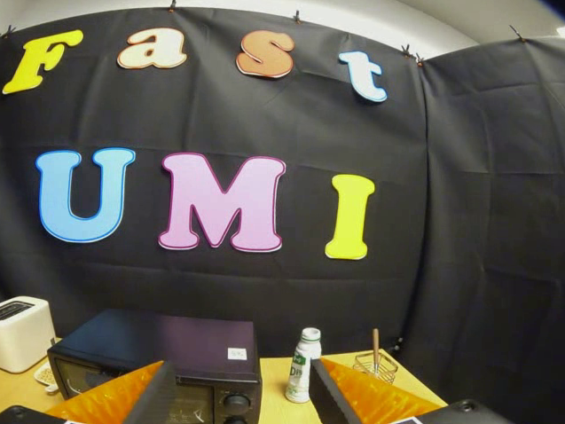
Note to self: check how much farther the wooden stick at column 376, row 341 is from the camera than the black toaster oven at column 180, row 342. Measure in millimetres. Roughly is fine. Just the number. Answer: 183
More than 200 mm between the camera and the white pop-up toaster at column 15, row 333? Yes or no? Answer: yes
the depth at the spot at column 196, row 355? Measure in millimetres. Roughly is fine. Just the number. Answer: 374
